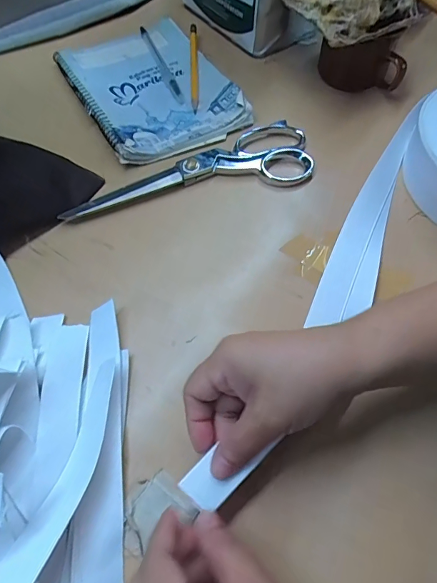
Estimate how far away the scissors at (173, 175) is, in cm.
39.2
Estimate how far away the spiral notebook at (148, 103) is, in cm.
45.0
